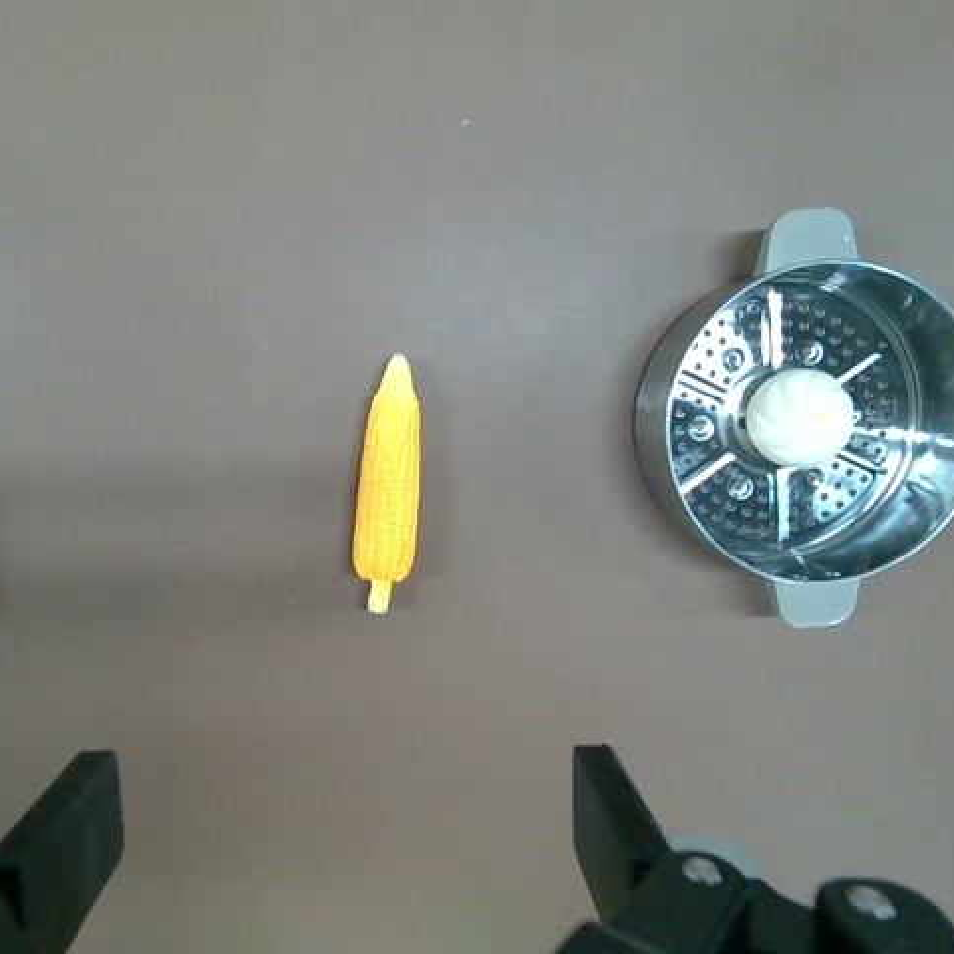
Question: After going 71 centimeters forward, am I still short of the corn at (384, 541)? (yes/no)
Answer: No

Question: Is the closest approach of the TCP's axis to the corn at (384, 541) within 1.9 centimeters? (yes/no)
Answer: No

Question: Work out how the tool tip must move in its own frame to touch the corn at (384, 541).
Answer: Right 0.2 centimeters, down 3.8 centimeters, forward 43.3 centimeters

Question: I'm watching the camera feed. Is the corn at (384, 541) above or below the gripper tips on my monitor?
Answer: Above

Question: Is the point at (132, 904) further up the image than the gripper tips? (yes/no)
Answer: No

